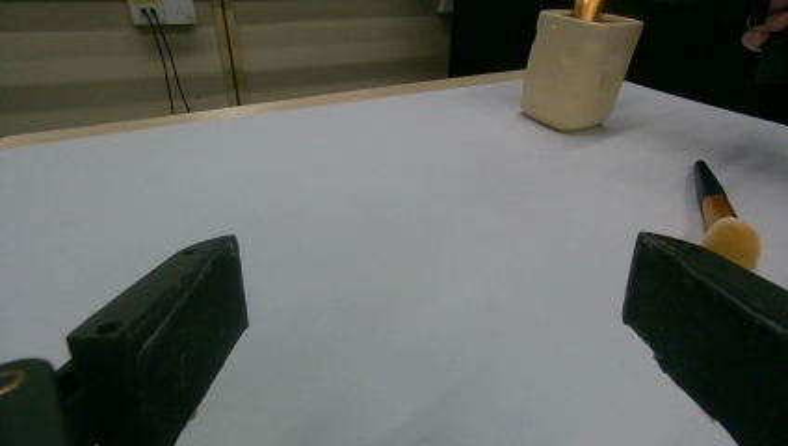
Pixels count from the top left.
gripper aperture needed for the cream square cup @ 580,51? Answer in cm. Roughly 9.6 cm.
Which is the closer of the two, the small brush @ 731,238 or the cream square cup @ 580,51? That's the small brush.
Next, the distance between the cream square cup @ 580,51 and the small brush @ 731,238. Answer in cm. Looks like 22.2 cm.
